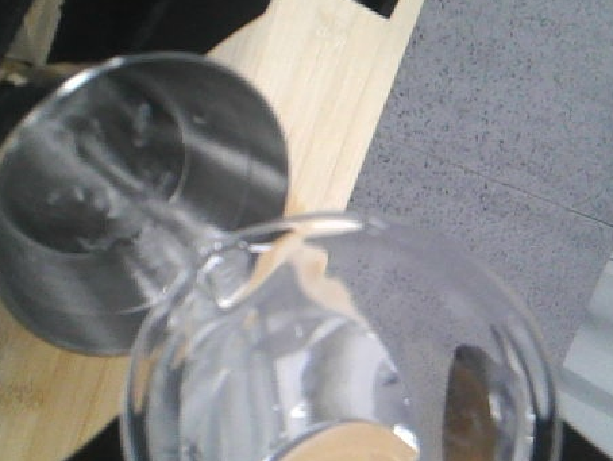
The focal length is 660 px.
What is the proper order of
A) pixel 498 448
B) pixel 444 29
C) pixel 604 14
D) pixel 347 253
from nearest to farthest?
pixel 498 448, pixel 347 253, pixel 444 29, pixel 604 14

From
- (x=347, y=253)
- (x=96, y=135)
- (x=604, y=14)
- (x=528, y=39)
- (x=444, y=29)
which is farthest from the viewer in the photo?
(x=604, y=14)

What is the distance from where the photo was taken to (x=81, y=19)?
16.5cm

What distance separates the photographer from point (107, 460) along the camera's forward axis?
81 millimetres

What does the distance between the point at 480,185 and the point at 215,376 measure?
1.117ft

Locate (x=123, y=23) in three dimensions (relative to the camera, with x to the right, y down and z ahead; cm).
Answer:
(-4.1, -4.6, 15.1)

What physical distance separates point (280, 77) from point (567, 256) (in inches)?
13.19

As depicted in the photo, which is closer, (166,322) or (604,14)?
(166,322)

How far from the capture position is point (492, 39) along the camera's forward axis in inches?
14.66

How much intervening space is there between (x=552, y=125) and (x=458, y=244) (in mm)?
107

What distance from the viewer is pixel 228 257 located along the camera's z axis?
8.9cm

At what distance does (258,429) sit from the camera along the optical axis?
0.100 meters

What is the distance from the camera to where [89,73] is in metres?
0.094

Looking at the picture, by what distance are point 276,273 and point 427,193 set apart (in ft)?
0.983

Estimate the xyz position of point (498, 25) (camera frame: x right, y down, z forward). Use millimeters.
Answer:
(110, -117, 371)

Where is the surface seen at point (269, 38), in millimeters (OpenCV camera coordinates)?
(-15, -77, 265)

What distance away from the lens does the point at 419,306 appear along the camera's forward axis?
14.4 cm

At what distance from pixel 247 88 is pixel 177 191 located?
25mm

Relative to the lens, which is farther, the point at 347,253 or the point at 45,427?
the point at 45,427

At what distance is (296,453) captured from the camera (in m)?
0.099

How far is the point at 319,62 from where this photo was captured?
28.3 centimetres

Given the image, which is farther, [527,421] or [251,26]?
[251,26]

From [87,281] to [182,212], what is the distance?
0.020 m
